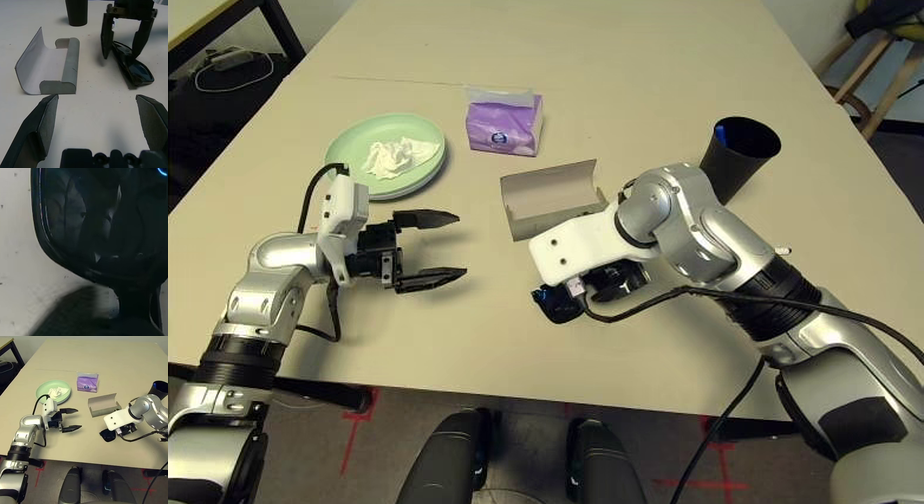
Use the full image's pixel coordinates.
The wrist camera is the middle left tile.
- How far does the camera sit from the lens at pixel 111,211, in millimeters? No need to be exact.
- 107 millimetres
- depth from camera for the spot at pixel 18,311
Report lengths in millimeters. No need to be exact.
- 136 millimetres
- So how much further back is the spot at pixel 20,332 than the spot at pixel 98,275, then, in millimeters? No need to be exact.
- 26 millimetres
- Depth of the spot at pixel 24,180 from the viewer, in millimeters? No need to be exact.
- 122 millimetres
- what depth is the spot at pixel 47,189 at
Report lengths in millimeters. No need to be exact.
- 112 millimetres
- Where along the depth axis is the spot at pixel 121,268, counting from the camera, in millimeters? No need to be exact.
- 111 millimetres
